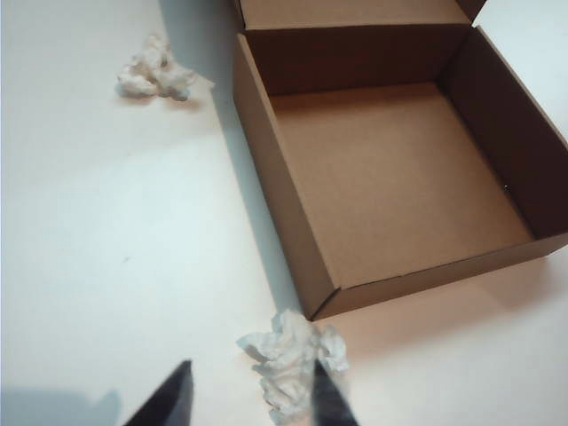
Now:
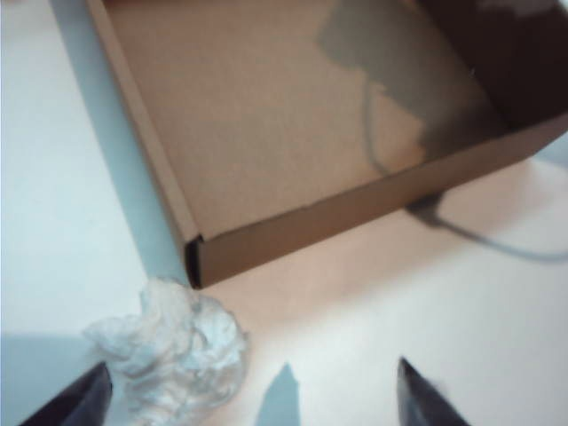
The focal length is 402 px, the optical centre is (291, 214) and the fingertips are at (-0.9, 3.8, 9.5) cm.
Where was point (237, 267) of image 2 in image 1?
[339, 310]
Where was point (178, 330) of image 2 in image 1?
[306, 345]
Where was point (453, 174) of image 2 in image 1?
[491, 263]
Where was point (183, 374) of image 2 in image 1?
[307, 375]
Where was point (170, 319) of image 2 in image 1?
[299, 337]
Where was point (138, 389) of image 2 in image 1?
[277, 381]
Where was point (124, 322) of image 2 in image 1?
[268, 336]
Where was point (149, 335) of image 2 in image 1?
[286, 346]
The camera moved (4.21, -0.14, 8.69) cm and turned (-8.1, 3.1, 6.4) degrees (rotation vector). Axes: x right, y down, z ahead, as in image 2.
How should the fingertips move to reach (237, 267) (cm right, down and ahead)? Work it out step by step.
Same point in image 1: (339, 310)
Lens distortion: small
Corrected for the turn = (339, 310) rotated by (8.1, -3.1, -6.4) degrees = (323, 247)
Shift in x = 323 - 237 = 86 px
Pixels from centre = 323 - 291 = 32 px
Depth = (focal length × move right - pixels from centre × move ahead) / shift = (402 × 4.21 - 32 × 8.69) / 86 = (1692.42 - 278.08) / 86 = 1414.34 / 86 = 16.4 cm
Right of the camera = (x - centre x) × depth / focal length = (237 - 291) × 16.4 / 402 = -2.2 cm
Down from the camera = (y - centre y) × depth / focal length = (267 - 214) × 16.4 / 402 = 2.2 cm
Offset = (right, down, depth) - fingertips = (-2.2, 2.2, 16.4) - (-0.9, 3.8, 9.5) = (-1.3, -1.6, 6.9) cm
Between the fingers? no
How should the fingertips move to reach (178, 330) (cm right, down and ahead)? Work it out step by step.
Same point in image 1: (306, 345)
Lens distortion: small
Corrected for the turn = (306, 345) rotated by (8.1, -3.1, -6.4) degrees = (295, 283)
Shift in x = 295 - 178 = 117 px
Pixels from centre = 295 - 291 = 4 px
Depth = (focal length × move right - pixels from centre × move ahead) / shift = (402 × 4.21 - 4 × 8.69) / 117 = (1692.42 - 34.76) / 117 = 1657.66 / 117 = 14.2 cm
Right of the camera = (x - centre x) × depth / focal length = (178 - 291) × 14.2 / 402 = -4.0 cm
Down from the camera = (y - centre y) × depth / focal length = (330 - 214) × 14.2 / 402 = 4.1 cm
Offset = (right, down, depth) - fingertips = (-4.0, 4.1, 14.2) - (-0.9, 3.8, 9.5) = (-3.1, 0.3, 4.7) cm
Between the fingers? no
